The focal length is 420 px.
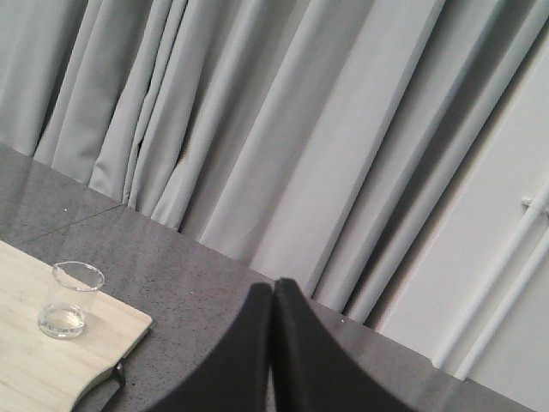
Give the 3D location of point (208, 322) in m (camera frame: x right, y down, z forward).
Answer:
(-0.096, 0.175, 0.587)

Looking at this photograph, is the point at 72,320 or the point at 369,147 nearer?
the point at 72,320

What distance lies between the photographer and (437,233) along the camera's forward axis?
770 mm

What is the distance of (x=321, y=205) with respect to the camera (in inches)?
31.12

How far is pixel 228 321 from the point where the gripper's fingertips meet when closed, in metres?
0.523

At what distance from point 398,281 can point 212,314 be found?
1.270 ft

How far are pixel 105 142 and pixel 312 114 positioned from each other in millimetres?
409

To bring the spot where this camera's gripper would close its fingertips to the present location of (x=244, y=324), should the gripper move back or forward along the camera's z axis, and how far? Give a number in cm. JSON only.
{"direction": "back", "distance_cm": 2.9}

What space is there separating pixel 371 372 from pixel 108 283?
0.417 m

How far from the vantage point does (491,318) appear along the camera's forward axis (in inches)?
30.37

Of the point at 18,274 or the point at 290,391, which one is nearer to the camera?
the point at 290,391

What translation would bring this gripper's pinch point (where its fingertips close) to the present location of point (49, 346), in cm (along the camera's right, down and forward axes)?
(-21.5, 10.8, 28.1)

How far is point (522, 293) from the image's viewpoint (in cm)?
76.3

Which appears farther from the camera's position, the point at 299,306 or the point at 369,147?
the point at 369,147

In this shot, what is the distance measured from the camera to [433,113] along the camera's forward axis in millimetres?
739

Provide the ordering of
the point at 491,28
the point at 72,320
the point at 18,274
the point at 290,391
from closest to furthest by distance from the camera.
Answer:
the point at 290,391, the point at 72,320, the point at 18,274, the point at 491,28

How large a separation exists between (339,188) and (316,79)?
203 mm

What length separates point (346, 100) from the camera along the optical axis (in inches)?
30.12

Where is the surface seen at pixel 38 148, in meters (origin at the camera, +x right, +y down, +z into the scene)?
(-0.479, -0.096, 0.848)

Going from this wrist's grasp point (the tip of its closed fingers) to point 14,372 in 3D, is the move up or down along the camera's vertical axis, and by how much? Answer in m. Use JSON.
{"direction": "down", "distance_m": 0.115}

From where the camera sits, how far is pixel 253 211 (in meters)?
0.814

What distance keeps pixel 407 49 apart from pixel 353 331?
1.651 ft

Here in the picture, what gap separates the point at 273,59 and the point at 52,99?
1.471 feet

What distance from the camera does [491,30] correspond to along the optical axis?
28.38 inches

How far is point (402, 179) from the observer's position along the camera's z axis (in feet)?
2.514

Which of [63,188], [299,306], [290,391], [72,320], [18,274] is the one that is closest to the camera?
[290,391]

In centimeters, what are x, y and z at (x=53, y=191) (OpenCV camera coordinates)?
(-39.5, -0.9, 74.7)
